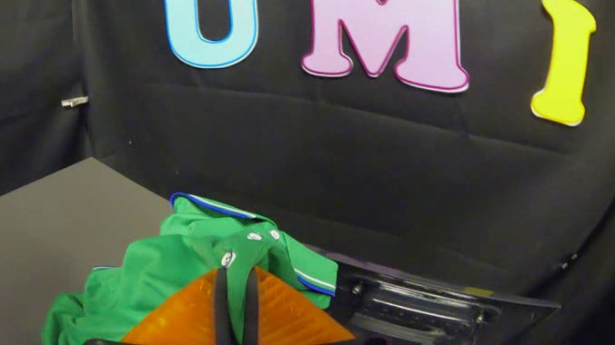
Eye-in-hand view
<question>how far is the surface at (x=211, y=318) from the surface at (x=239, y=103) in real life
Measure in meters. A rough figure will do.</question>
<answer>About 0.77m, straight-line.</answer>
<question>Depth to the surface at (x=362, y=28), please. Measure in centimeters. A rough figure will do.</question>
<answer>58cm, roughly.</answer>
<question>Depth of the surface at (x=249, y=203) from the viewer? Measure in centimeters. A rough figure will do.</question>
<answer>Around 98cm.</answer>
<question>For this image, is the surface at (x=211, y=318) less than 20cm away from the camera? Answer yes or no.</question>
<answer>Yes.</answer>
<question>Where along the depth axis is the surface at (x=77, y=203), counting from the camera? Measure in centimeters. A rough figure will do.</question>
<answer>I'd estimate 37cm.</answer>
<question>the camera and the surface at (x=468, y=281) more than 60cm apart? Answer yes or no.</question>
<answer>Yes.</answer>
